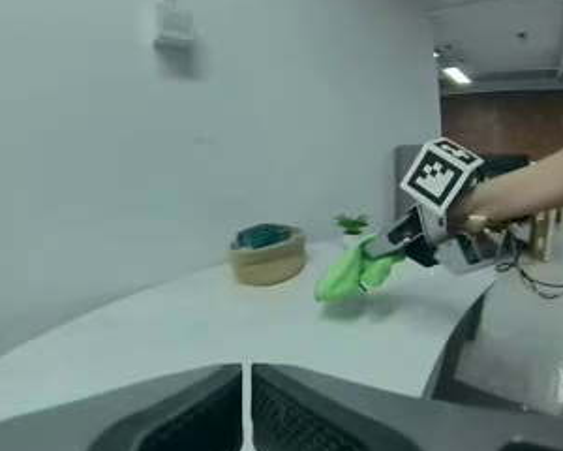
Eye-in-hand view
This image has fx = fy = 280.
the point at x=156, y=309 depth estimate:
505 mm.
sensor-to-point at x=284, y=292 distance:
570 mm.
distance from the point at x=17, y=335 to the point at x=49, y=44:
579 mm.
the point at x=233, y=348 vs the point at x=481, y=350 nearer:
The point at x=233, y=348.
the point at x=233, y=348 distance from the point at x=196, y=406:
359 mm.
